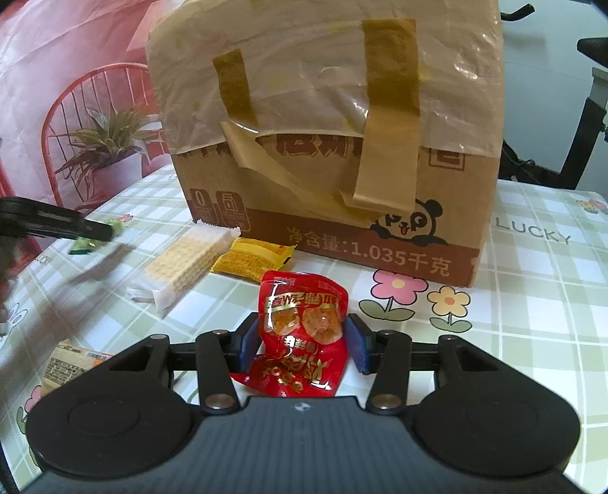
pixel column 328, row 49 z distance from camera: 13.1 centimetres
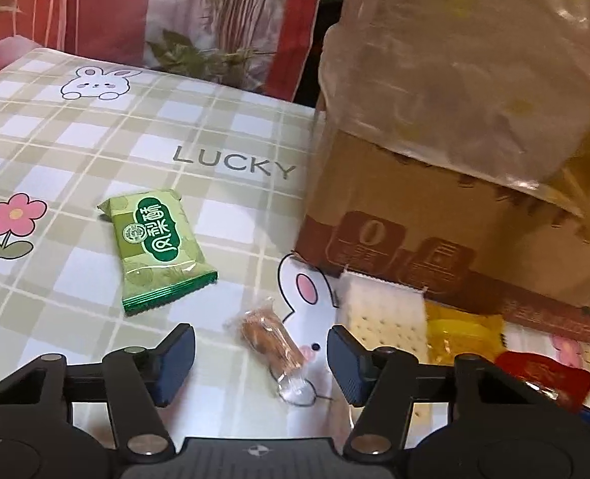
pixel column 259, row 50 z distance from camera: 67.9 centimetres
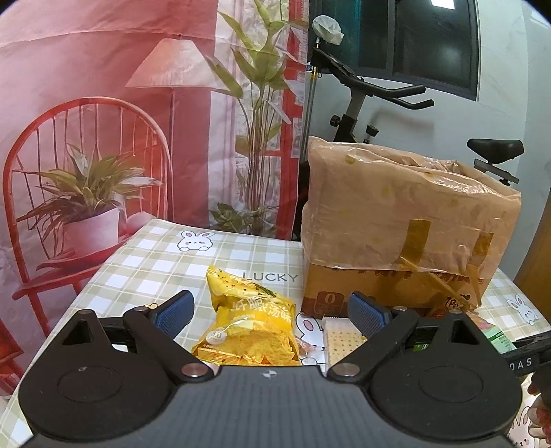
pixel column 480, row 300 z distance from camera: 28.8 centimetres
